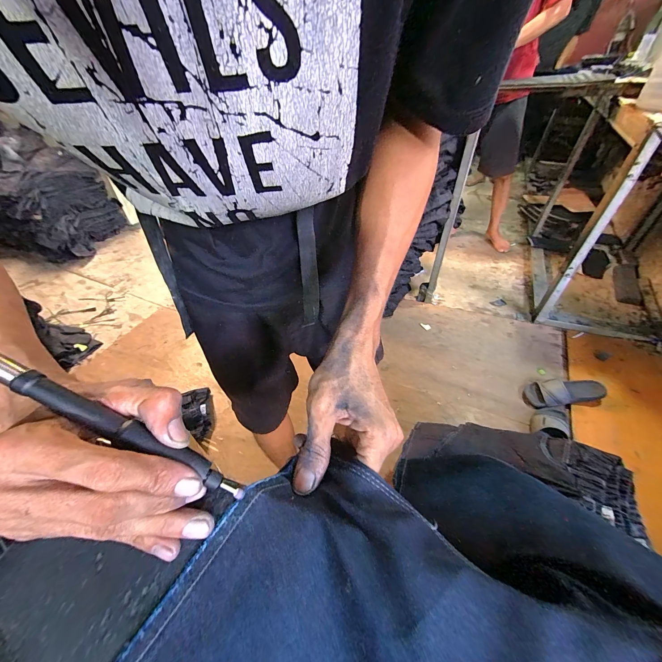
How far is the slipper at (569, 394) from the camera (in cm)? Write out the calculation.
Edge pixels: (522, 396), (606, 389)
Physical size across the line of sight ≈ 35.3 cm
Size in pixels = √((606 − 522)² + (396 − 389)²) = 84 px
Focal length ≈ 290 px
Depth = focal length × physical size ÷ size in pixels = 290 × 35.3 ÷ 84 = 121.9 cm
